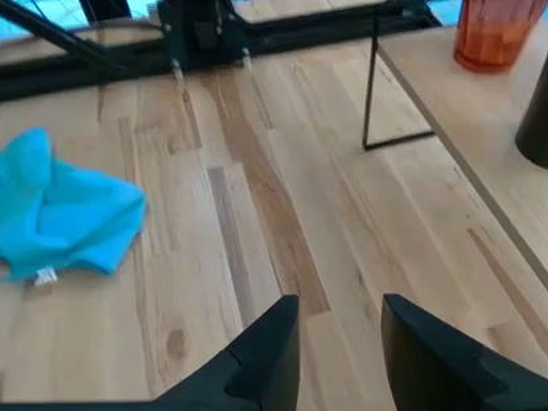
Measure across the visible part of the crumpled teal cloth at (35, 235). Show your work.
True span ≈ 13.7 cm
Edges: (10, 278), (77, 167)
Span in pixels = sqrt((77 - 10)^2 + (278 - 167)^2) = 130 px
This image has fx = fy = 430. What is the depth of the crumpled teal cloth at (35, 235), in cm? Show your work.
Distance = focal length * true span / span in pixels = 430 * 13.7 / 130 = 45.3 cm
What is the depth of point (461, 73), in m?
0.41
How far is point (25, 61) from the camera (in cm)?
66.0
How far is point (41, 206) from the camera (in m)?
0.47
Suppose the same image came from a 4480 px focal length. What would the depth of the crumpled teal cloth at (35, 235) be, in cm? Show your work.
Distance = focal length * true span / span in pixels = 4480 * 13.7 / 130 = 472.1 cm
